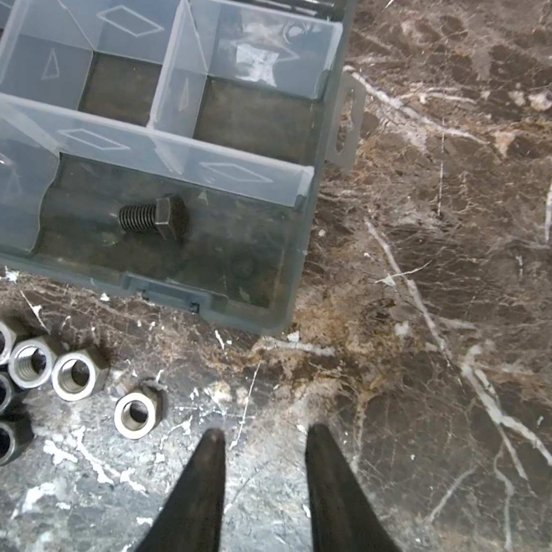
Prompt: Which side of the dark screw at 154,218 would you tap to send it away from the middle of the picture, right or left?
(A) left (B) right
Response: B

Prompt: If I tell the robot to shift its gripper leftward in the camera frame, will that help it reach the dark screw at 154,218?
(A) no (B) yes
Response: B

